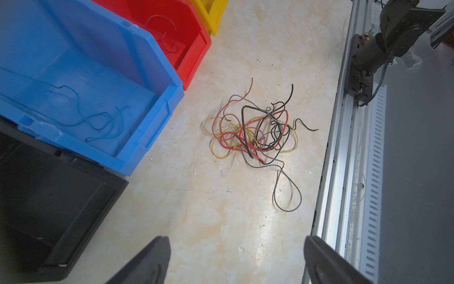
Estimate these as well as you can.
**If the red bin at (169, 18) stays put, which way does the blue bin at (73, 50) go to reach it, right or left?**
right

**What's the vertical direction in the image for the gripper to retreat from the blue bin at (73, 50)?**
down

